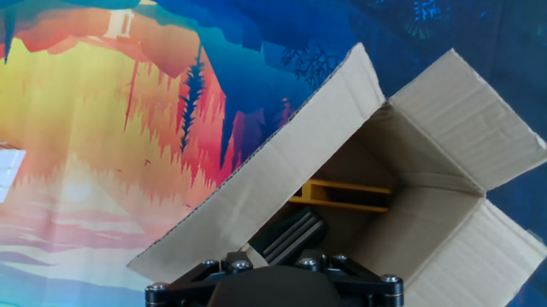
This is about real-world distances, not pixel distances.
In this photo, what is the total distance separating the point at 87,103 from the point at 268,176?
0.763ft

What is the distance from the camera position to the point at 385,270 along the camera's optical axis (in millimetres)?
322

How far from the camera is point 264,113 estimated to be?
410 millimetres

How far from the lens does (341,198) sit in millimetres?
412

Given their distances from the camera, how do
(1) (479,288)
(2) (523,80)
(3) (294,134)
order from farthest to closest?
(2) (523,80) > (1) (479,288) > (3) (294,134)

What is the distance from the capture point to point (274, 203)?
0.861 feet

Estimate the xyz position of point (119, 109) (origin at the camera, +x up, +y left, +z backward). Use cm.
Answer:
(5.0, 15.7, -38.6)

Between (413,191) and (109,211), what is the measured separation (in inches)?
12.08

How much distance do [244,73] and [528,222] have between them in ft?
1.240

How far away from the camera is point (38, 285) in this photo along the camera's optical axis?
1.236 ft

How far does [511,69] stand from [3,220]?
57.0 centimetres

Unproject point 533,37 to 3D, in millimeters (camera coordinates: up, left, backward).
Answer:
(147, -308, -462)

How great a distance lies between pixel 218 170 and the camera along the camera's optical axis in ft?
1.325

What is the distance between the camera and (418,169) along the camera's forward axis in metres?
0.366

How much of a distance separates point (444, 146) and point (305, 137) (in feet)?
0.370

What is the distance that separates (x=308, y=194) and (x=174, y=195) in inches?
5.43

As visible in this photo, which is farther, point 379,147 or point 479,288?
point 379,147

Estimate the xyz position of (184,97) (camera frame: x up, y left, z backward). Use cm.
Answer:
(6.3, 9.5, -39.7)

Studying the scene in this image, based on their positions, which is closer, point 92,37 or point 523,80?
point 92,37

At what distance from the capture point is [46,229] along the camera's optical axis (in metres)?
0.377

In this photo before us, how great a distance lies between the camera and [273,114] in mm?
412

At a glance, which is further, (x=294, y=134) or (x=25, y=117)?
(x=25, y=117)

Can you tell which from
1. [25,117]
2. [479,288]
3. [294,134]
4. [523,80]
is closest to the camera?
[294,134]
